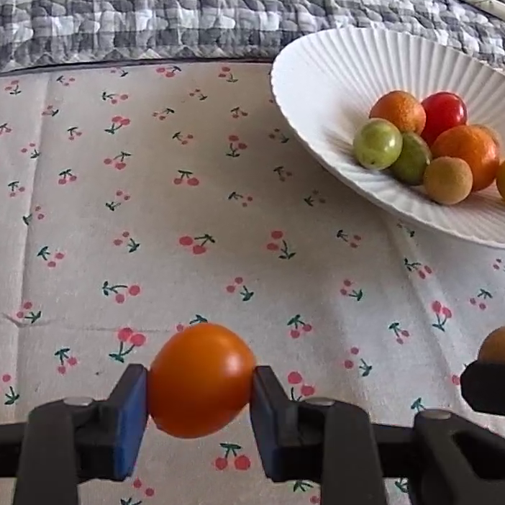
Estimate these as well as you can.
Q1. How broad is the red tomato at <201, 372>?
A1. 35 millimetres

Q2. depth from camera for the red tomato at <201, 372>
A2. 147 millimetres

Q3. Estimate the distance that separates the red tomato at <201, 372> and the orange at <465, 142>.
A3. 221 millimetres

